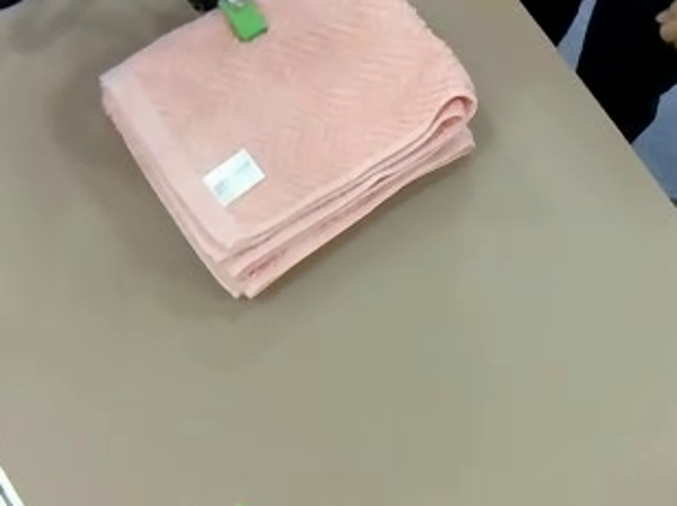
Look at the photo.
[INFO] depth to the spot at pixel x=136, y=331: 0.583 m
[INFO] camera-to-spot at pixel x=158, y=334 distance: 0.585 m
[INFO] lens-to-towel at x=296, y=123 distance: 0.591 m
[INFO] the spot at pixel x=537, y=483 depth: 0.584 m
